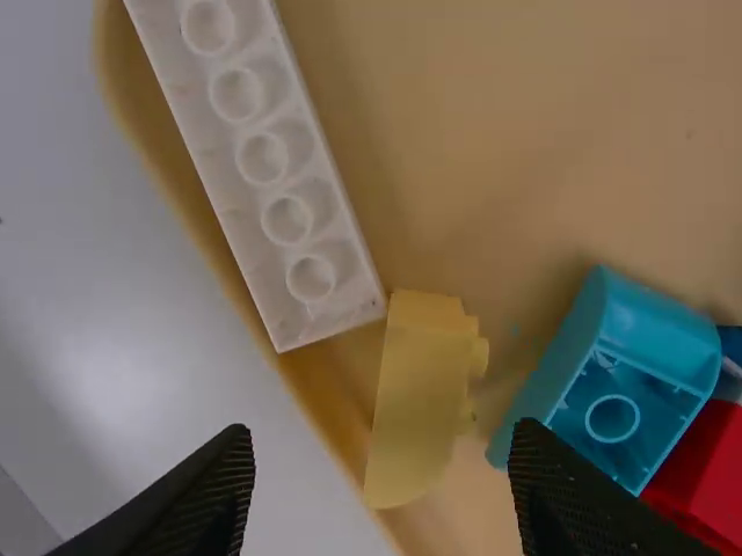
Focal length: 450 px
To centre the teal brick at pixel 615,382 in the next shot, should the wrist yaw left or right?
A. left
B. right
B.
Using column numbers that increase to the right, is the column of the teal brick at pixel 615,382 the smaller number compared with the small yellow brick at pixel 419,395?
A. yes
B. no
B.
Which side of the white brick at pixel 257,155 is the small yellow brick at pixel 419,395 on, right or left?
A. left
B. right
B.
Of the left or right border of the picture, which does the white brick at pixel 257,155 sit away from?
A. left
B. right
B.
